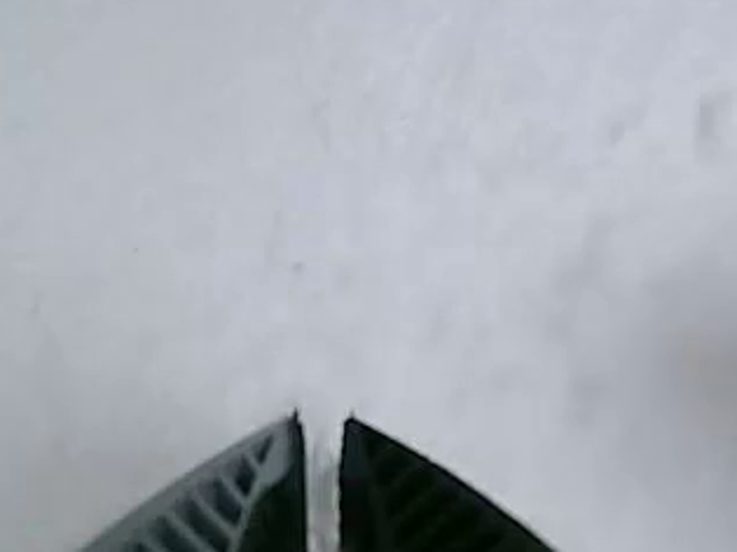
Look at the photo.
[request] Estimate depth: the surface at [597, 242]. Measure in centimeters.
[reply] ~21.0cm
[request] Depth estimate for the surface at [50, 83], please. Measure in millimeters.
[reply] ~251mm
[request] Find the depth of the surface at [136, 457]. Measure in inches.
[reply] ~8.1in
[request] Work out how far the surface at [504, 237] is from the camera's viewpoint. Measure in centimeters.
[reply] ~21.4cm
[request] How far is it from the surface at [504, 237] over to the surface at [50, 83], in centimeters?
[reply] ~11.6cm
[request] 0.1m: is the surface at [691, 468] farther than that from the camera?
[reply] Yes
